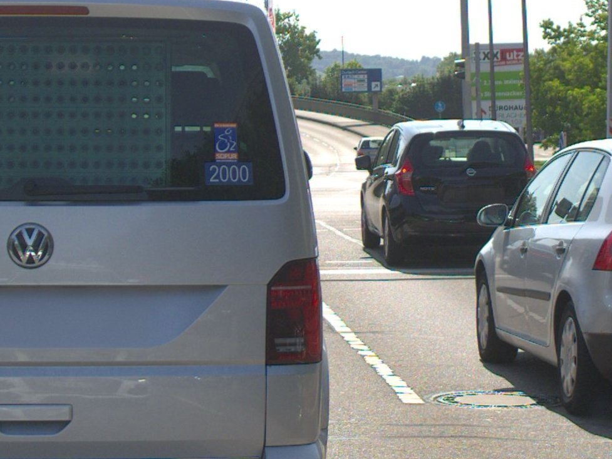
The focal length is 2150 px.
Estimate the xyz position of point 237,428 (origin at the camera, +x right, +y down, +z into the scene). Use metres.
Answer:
(-0.20, 0.57, 6.28)

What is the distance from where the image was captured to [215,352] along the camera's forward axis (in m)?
6.27

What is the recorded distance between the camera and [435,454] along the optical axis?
32.9 ft

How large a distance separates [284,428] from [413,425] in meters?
4.78

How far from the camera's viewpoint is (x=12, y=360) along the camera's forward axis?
621 cm

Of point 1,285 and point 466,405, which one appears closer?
point 1,285

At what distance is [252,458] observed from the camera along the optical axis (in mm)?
6252

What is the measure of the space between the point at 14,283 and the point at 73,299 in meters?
0.18

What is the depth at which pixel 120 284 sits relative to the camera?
21.2ft

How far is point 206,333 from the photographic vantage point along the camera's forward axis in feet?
20.5

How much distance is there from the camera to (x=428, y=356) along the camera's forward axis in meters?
14.4

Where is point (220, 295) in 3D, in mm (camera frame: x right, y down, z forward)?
(-249, 192, 6259)

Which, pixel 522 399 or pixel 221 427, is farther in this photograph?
pixel 522 399

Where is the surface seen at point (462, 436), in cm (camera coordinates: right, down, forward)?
(78, 102, 1074)

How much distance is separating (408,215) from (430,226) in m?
0.79

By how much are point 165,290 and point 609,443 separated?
452cm

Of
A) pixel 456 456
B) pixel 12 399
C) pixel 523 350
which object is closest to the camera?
pixel 12 399

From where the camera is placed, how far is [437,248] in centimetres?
2247

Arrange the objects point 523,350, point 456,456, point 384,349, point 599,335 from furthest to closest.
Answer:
point 384,349 > point 523,350 > point 599,335 > point 456,456

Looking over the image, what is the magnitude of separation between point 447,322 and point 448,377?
11.8 feet

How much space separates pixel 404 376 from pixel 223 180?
277 inches

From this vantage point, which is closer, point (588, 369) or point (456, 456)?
point (456, 456)

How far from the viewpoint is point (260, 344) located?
6.29m
